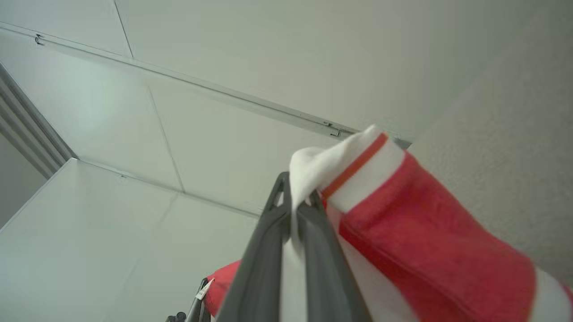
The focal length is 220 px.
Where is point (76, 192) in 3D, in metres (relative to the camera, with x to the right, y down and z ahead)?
(-1.119, 0.175, 1.124)

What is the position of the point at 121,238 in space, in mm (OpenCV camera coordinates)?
(-830, 391, 1072)

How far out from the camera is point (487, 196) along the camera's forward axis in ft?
0.787

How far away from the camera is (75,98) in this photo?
0.837 metres

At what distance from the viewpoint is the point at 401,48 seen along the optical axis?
0.538 meters

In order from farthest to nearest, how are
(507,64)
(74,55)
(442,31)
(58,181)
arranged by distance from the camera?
1. (58,181)
2. (74,55)
3. (442,31)
4. (507,64)

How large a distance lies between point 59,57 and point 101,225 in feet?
2.613

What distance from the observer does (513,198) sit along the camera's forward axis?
0.692 ft

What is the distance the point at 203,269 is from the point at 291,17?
1.148m

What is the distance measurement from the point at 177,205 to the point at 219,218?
0.244m

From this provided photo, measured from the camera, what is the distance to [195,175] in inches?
43.26

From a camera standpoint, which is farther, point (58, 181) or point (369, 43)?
point (58, 181)

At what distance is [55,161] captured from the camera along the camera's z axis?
1.154 meters

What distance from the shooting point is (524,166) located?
209 millimetres

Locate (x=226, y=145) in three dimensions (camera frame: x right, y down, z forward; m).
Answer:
(-0.241, -0.058, 0.881)

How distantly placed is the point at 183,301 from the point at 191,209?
17.49 inches

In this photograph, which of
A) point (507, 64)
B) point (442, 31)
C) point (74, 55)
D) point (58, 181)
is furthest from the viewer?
point (58, 181)

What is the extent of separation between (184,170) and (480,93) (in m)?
1.103

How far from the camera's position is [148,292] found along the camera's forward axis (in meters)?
0.990

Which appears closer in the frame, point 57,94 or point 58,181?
point 57,94

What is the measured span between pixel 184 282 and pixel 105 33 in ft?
3.472

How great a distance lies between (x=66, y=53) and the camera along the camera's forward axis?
2.247 ft

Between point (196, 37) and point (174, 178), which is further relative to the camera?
point (174, 178)
